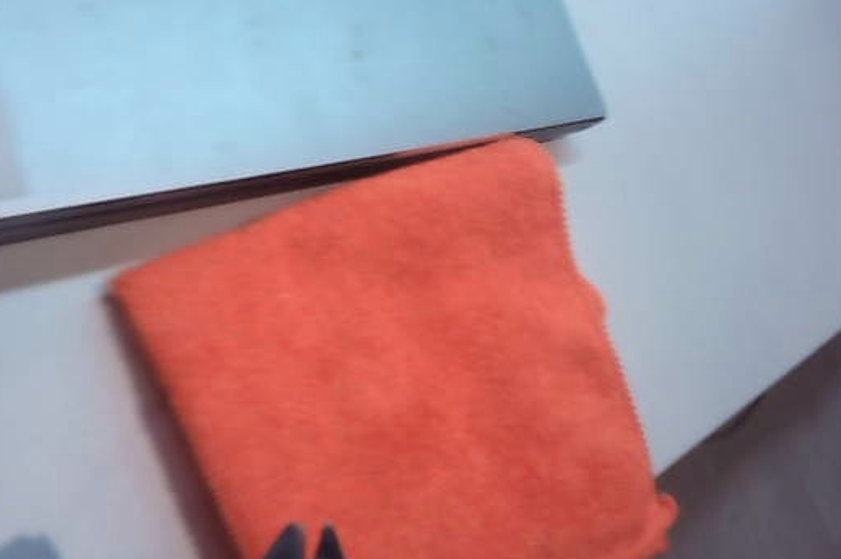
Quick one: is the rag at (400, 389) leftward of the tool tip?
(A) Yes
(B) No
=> B
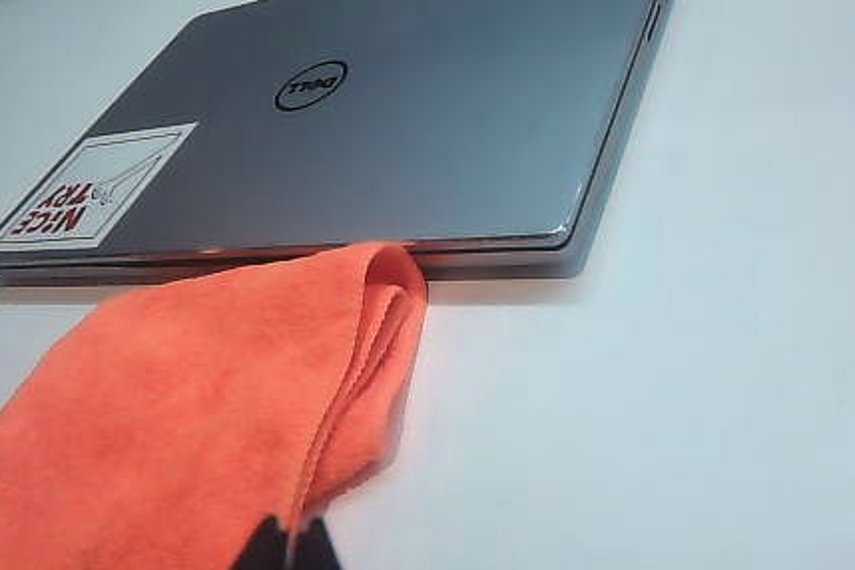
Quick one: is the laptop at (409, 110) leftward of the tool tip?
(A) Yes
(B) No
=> B
